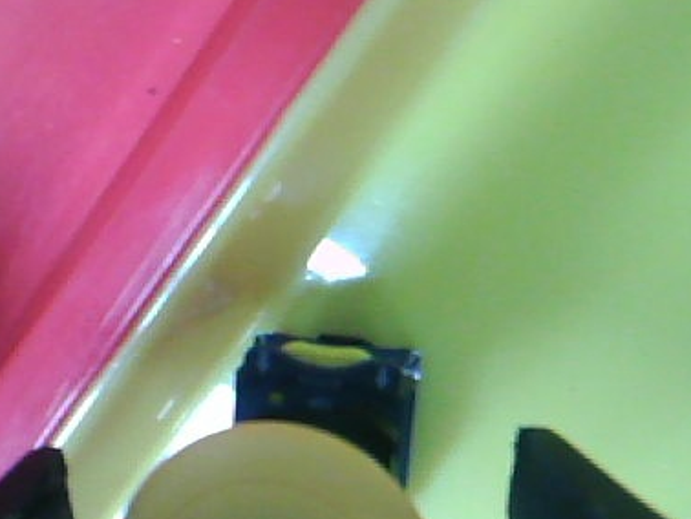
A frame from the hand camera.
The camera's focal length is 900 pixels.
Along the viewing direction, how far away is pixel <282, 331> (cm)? 17.3 centimeters
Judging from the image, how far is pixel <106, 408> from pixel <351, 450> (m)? 0.065 meters
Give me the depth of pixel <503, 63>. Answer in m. 0.166 meters
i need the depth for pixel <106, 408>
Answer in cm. 15.1 centimeters
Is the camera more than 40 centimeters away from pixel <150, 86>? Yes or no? no
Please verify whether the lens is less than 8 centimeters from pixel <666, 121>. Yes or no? no
